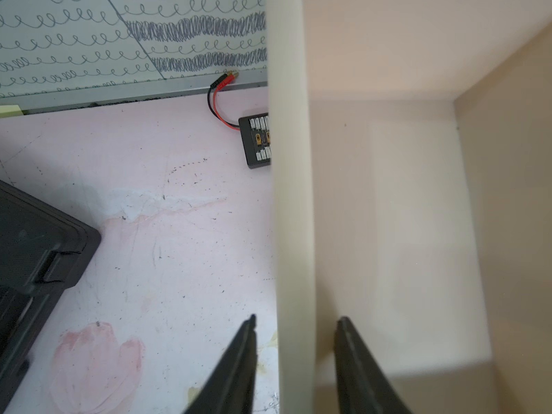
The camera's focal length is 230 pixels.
**Question:** What's the lateral misalignment of the black case at (x=32, y=247) relative to the jaws?
**Answer:** Left by 27.5 centimetres.

**Question:** how far ahead of the gripper tips is the black case at (x=32, y=247) along its axis
**Answer:** 13.3 centimetres.

